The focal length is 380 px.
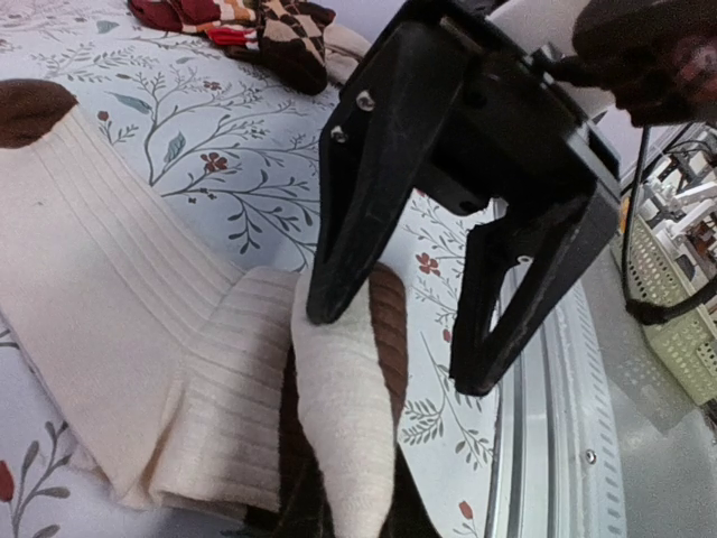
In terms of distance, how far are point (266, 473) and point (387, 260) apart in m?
0.13

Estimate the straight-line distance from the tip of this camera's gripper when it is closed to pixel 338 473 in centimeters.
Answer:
3.2

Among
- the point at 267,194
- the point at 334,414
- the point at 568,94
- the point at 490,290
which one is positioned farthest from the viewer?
the point at 267,194

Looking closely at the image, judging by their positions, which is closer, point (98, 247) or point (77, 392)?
point (77, 392)

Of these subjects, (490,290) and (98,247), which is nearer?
(98,247)

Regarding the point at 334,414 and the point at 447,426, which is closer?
the point at 334,414

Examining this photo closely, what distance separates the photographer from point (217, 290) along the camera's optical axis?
128mm

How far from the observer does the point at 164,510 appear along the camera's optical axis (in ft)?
0.26

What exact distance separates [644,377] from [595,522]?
24.0 centimetres

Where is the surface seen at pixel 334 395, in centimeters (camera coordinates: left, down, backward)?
(0.4, 2.8, -7.8)

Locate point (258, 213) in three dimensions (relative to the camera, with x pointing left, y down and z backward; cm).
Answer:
(4.5, -2.3, -17.3)

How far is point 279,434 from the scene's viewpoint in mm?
100

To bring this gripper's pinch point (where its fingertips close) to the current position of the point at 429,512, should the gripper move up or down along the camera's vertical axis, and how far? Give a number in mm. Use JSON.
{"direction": "down", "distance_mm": 39}

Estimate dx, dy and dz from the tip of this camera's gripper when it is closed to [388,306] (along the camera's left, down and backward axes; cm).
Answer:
(-0.9, -3.9, -1.8)

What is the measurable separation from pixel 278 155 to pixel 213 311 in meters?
0.12

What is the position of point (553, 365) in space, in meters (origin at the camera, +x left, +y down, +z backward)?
(-0.132, 0.068, -0.224)

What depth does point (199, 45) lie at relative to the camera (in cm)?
26.0

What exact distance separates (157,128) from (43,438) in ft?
0.51

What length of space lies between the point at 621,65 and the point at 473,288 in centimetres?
9.2

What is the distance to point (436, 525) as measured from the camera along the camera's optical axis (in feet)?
0.38

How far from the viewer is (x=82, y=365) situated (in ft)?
0.28

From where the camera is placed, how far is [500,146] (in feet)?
0.37

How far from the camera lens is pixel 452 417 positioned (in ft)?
0.51

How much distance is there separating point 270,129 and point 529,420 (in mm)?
228

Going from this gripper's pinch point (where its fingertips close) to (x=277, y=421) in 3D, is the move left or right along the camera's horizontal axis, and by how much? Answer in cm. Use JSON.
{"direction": "left", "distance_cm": 2.3}

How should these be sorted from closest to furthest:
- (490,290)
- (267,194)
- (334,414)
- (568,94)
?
(334,414) → (568,94) → (490,290) → (267,194)

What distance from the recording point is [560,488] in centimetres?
15.6
